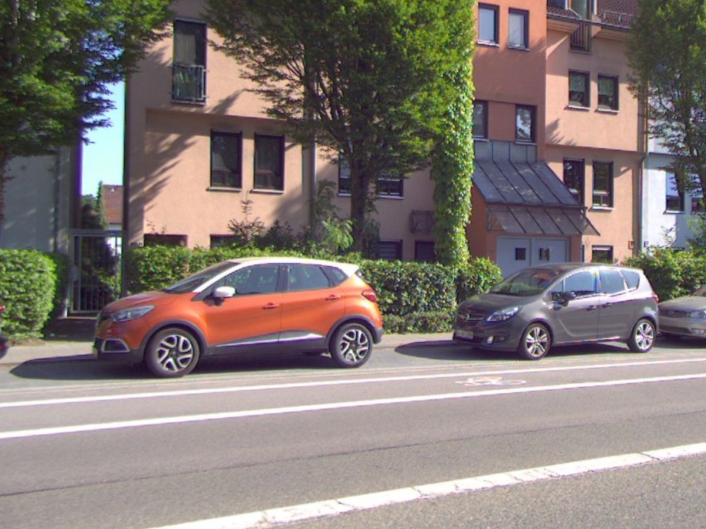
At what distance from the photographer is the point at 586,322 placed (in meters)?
12.9

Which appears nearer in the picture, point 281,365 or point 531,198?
point 281,365

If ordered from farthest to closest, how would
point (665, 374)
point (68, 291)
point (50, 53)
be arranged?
1. point (68, 291)
2. point (50, 53)
3. point (665, 374)

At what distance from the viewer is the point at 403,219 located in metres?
21.8

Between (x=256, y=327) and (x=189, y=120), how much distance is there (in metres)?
10.7

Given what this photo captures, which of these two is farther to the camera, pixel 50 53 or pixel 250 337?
pixel 50 53

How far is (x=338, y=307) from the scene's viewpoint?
438 inches

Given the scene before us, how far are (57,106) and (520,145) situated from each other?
13.1 metres

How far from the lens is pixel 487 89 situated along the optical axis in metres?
21.5

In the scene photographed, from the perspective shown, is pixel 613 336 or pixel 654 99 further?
pixel 654 99

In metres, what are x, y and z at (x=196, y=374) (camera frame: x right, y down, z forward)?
(-2.02, 1.38, 10.13)

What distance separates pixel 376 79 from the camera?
47.3 ft

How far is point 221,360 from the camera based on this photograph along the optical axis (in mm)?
11360

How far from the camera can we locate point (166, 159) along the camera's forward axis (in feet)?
65.0

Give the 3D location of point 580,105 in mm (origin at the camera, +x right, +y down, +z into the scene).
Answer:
(7299, -4913, 23333)

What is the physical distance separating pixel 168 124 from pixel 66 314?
5211mm

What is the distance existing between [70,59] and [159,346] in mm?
5869

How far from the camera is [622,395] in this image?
25.8 feet

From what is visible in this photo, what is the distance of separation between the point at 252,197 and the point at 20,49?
8646 millimetres

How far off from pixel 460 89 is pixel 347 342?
7344mm

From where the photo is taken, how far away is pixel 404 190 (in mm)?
21805

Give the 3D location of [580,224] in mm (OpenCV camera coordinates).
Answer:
(6044, -1019, 19389)

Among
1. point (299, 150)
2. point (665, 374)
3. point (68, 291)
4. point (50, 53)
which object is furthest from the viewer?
point (299, 150)
